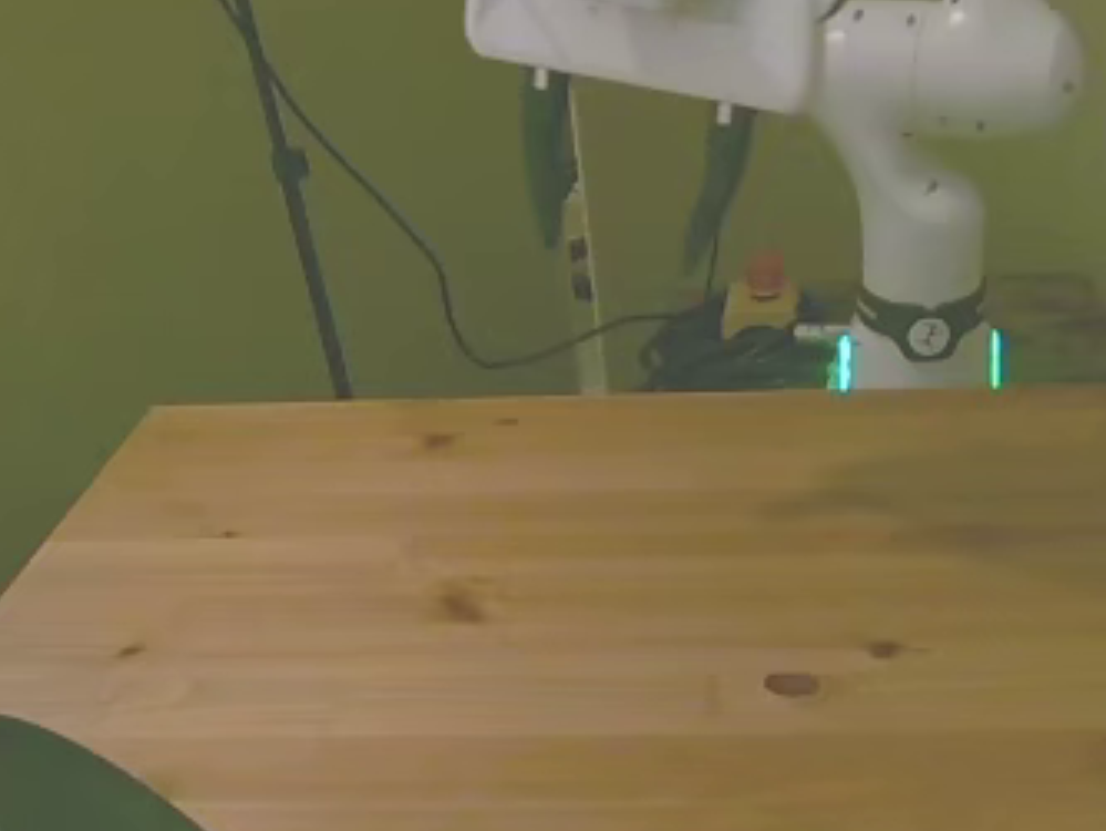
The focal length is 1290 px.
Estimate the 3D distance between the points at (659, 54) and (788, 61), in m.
0.072
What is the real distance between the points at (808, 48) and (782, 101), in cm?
3.0
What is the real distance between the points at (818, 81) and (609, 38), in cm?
11.5
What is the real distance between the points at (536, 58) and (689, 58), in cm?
9.0
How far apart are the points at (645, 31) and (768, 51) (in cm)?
6.9
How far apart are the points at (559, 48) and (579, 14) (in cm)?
2.1
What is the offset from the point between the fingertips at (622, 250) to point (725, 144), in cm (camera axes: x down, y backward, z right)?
-4.8, 5.3, 6.0
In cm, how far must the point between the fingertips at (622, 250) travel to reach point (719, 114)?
10.2
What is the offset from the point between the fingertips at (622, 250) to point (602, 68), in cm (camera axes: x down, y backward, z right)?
-8.9, 5.2, -0.6
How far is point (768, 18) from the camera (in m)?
0.661
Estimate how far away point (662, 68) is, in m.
0.687
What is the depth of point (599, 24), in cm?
69.0
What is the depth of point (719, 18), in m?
0.669
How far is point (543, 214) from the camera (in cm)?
74.6
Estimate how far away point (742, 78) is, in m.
0.675
